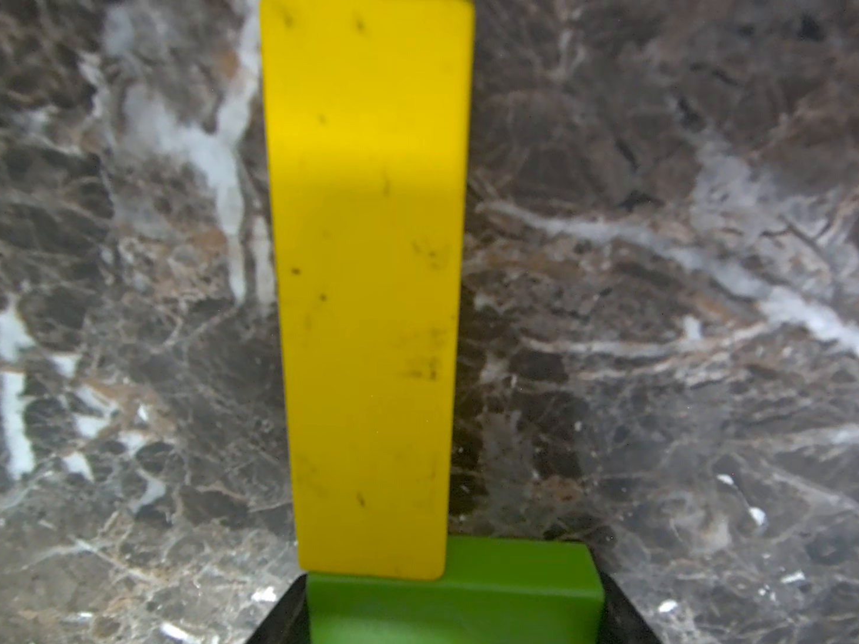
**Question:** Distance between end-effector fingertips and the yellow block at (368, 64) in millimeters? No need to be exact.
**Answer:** Approximately 98 millimetres.

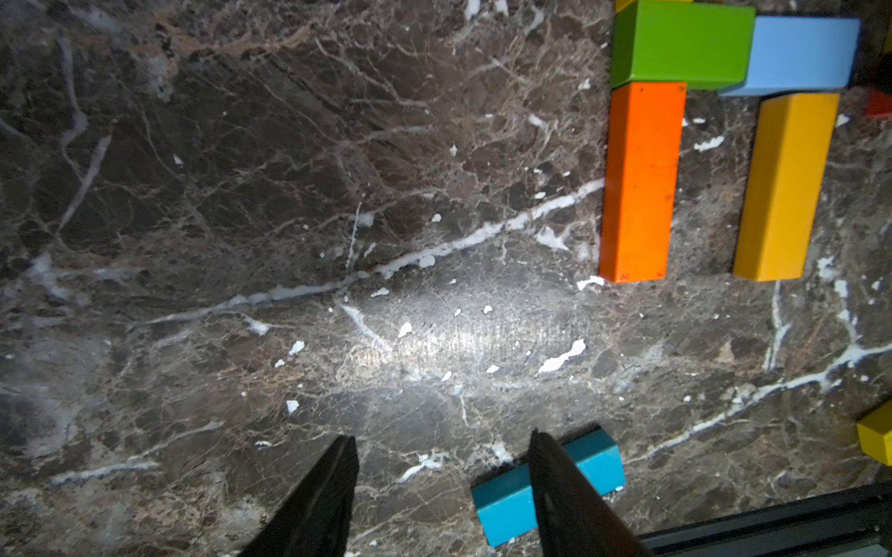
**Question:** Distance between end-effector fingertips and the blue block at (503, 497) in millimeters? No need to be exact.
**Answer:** Approximately 116 millimetres.

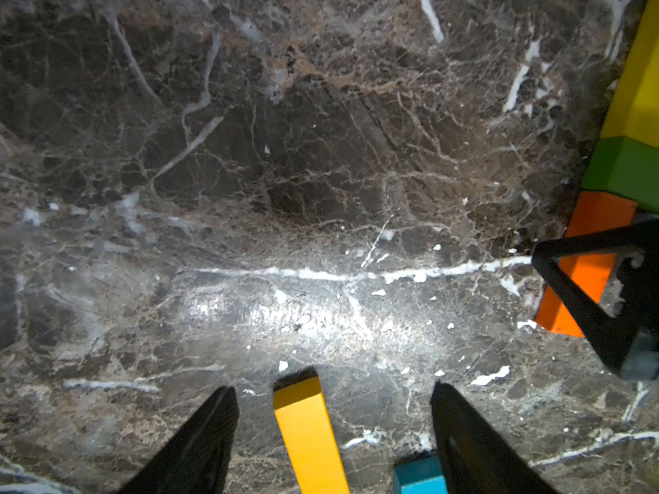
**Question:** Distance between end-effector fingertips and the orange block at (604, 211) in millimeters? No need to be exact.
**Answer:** Approximately 198 millimetres.

